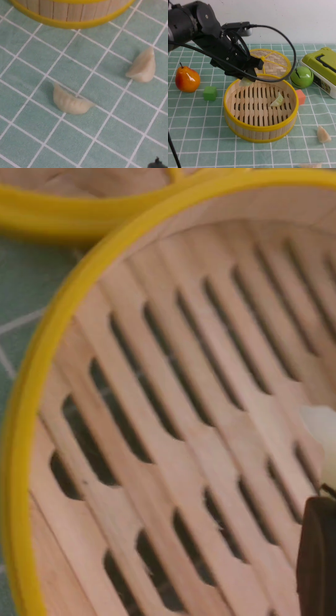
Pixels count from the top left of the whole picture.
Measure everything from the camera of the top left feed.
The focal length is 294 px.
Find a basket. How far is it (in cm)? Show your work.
Pixel: (75, 10)
Edge pixels: (18, 9), (126, 9)
Size in the image = 126 − 18 = 108 px
Physical size ≈ 15.0 cm
Depth = focal length × physical size ÷ size in the image = 294 × 15.0 ÷ 108 = 40.8 cm
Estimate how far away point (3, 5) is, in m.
0.42
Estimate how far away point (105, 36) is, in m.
0.41
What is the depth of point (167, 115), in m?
0.37
